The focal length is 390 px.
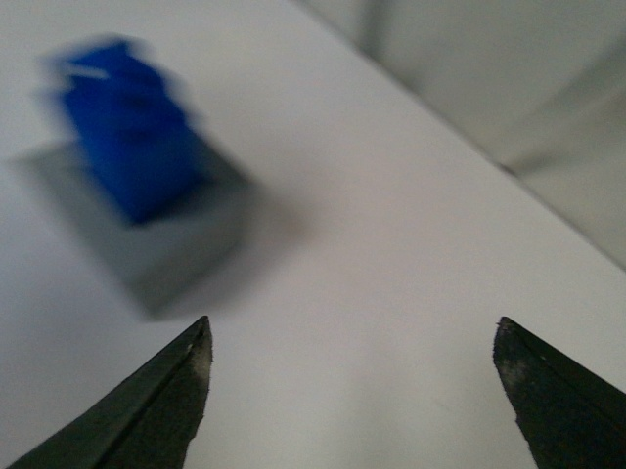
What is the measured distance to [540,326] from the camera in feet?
1.126

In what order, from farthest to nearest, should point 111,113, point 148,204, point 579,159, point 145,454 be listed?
point 579,159, point 148,204, point 111,113, point 145,454

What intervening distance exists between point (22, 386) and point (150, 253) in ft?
0.399

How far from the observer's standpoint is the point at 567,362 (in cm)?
8.1

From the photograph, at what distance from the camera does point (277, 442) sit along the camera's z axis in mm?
247

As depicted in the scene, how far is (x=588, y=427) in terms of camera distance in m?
0.070

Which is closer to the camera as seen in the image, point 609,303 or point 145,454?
point 145,454

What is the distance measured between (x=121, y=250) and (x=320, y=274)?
0.156m

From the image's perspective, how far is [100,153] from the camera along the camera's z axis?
0.551 feet

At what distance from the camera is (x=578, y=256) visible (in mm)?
400

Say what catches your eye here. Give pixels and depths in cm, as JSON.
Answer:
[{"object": "gray cube", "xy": [166, 259], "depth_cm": 20.5}, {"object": "blue block", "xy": [127, 138], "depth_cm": 16.3}]

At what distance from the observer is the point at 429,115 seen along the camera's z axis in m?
0.449

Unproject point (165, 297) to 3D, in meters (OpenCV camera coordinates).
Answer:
(-0.092, 0.037, 0.243)

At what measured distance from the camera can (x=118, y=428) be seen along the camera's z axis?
0.206ft

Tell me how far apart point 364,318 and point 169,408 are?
24.1 cm

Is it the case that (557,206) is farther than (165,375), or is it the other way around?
(557,206)

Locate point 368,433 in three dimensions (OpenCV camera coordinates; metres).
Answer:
(0.037, 0.132, 0.263)

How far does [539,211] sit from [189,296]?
36.9 cm
